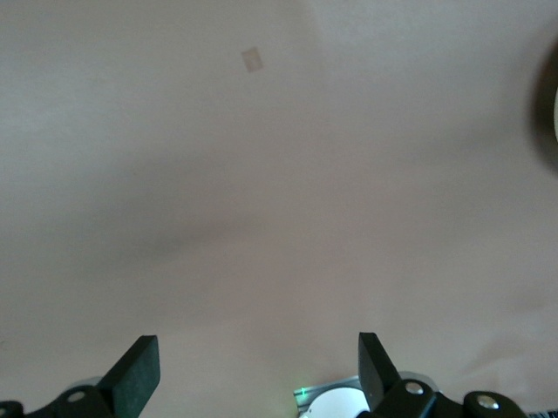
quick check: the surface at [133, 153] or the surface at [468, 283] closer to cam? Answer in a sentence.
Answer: In the comparison between the surface at [133, 153] and the surface at [468, 283], the closer to the camera is the surface at [133, 153].
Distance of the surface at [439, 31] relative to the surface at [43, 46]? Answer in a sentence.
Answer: The surface at [43, 46] and the surface at [439, 31] are 554mm apart.
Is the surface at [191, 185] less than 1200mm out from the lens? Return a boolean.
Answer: True
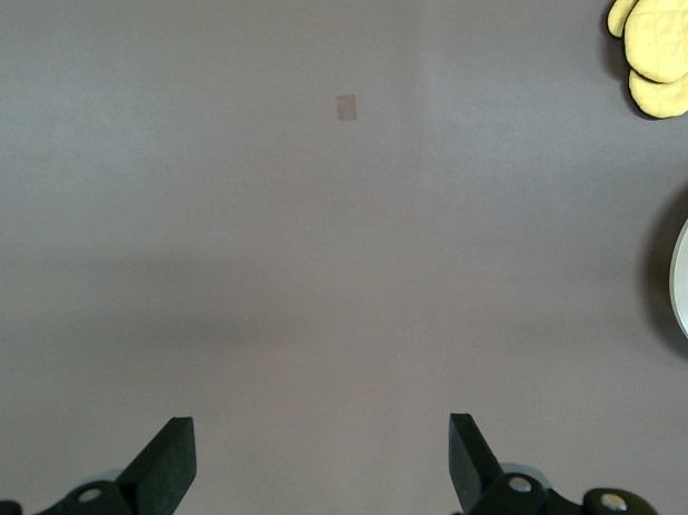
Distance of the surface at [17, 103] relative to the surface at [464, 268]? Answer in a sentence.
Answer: The surface at [464, 268] and the surface at [17, 103] are 587mm apart.
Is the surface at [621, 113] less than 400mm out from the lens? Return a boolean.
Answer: False
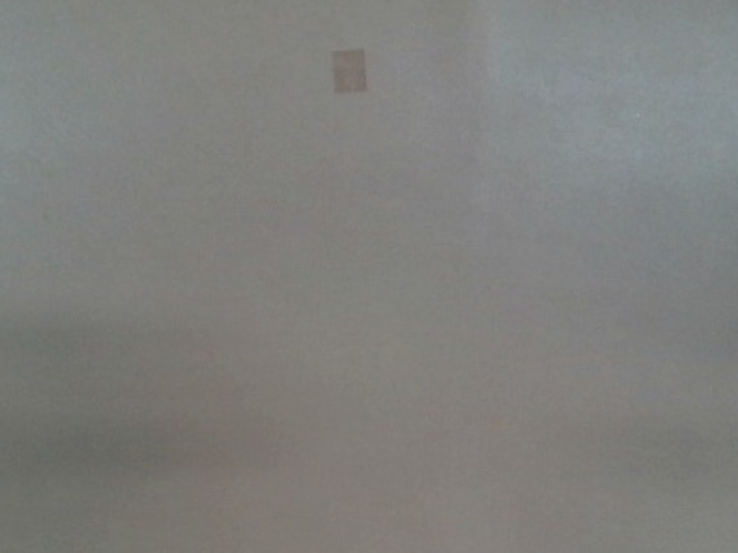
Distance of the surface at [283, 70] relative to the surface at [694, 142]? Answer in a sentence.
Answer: The surface at [694, 142] and the surface at [283, 70] are 312mm apart.
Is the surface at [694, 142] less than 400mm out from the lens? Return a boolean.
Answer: False
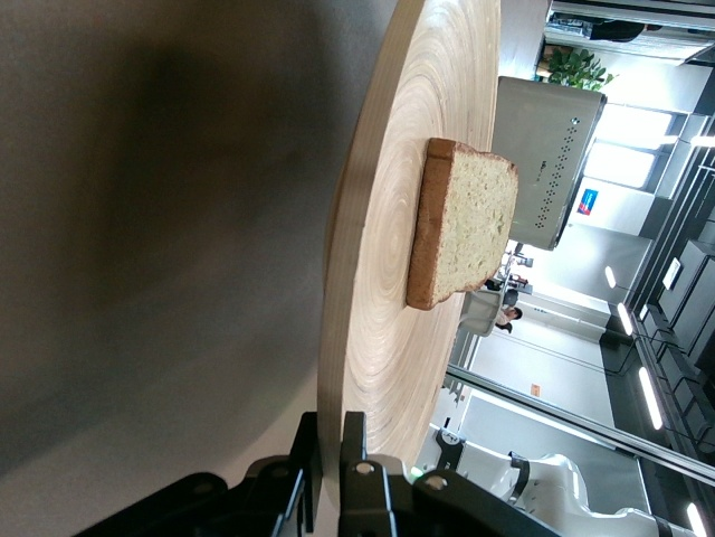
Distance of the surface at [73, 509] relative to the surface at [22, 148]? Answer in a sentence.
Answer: The surface at [22, 148] and the surface at [73, 509] are 143mm apart.
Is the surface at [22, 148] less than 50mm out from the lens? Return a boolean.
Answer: False
